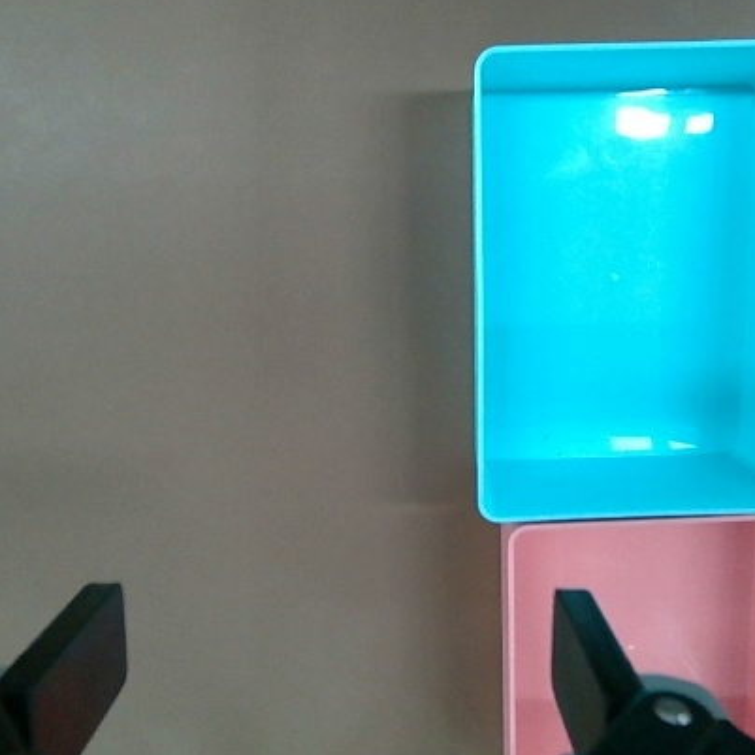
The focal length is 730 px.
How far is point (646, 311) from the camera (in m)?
0.586
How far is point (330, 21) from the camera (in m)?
0.546
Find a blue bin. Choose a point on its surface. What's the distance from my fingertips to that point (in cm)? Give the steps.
Where the fingertips would meet: at (346, 605), depth ≈ 16.4 cm
Blue bin: at (659, 177), depth ≈ 56.9 cm
Ahead = object depth - fingertip depth = 56.9 - 16.4 = 40.5 cm
Right of the fingertips ≈ 21.8 cm
Down from the fingertips ≈ -18.7 cm
Total distance = sqrt(ahead^2 + right^2 + down^2) = sqrt(40.5^2 + 21.8^2 + (-18.7)^2) = 49.7 cm
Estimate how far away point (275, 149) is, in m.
0.562
